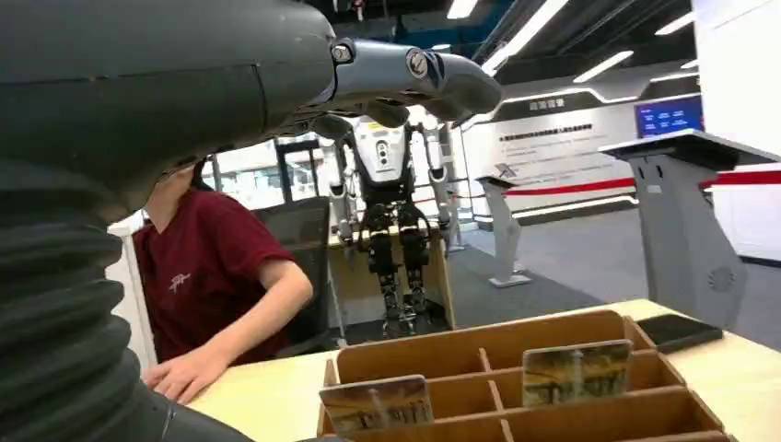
- Give me the longest visible dimension of the card located at <573, 373>.
- 5.3 centimetres
- How far does the card located at <573, 373> lie from the point of view of this shot?
- 19.7 centimetres
